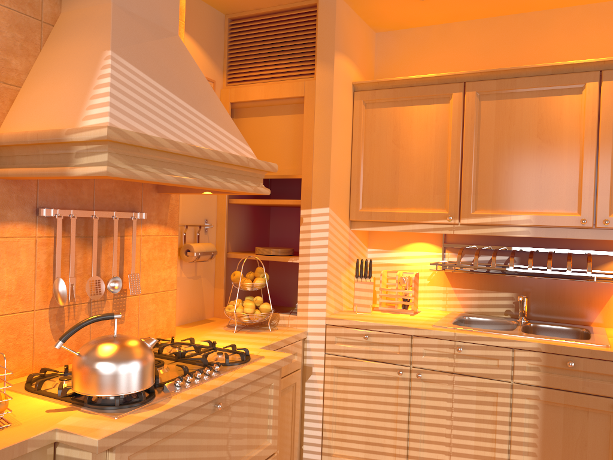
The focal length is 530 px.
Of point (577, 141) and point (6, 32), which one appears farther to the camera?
point (577, 141)

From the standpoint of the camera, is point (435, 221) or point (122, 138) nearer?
point (122, 138)

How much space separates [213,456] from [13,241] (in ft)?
3.24

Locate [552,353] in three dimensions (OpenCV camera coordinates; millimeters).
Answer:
(1046, 525, 2253)

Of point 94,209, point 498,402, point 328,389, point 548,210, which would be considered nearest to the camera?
point 94,209

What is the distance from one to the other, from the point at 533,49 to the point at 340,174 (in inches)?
48.4

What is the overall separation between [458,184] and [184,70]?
145 centimetres

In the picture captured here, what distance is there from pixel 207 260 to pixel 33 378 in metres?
1.17

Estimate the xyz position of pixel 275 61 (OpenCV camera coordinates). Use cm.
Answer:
(-17, -92, 289)

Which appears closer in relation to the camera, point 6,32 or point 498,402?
point 6,32

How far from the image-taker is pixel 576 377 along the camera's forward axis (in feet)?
7.25

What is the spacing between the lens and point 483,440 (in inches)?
93.5

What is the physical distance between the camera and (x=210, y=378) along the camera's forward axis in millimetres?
1846

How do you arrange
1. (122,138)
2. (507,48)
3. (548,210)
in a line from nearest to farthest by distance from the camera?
(122,138) → (548,210) → (507,48)

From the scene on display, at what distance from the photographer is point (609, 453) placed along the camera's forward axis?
2.16 metres

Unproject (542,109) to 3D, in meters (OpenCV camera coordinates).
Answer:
(1.12, -0.57, 2.52)

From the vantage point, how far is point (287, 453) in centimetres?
263

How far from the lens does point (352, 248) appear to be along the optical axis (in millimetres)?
3018

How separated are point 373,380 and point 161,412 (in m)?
1.33

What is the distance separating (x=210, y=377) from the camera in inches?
73.4

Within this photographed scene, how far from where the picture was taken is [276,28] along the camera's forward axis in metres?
2.88

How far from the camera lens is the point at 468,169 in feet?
8.72

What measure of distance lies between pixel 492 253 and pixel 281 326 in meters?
1.15
